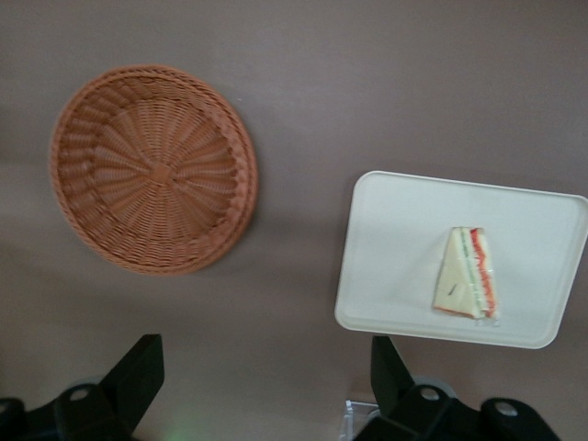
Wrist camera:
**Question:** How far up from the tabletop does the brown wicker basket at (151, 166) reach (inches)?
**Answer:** 2.3 inches

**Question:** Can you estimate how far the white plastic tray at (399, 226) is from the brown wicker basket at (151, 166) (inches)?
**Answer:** 15.5 inches

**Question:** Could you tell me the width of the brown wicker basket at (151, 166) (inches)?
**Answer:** 11.4 inches

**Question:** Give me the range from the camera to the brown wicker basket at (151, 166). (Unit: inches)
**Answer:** 21.0 inches

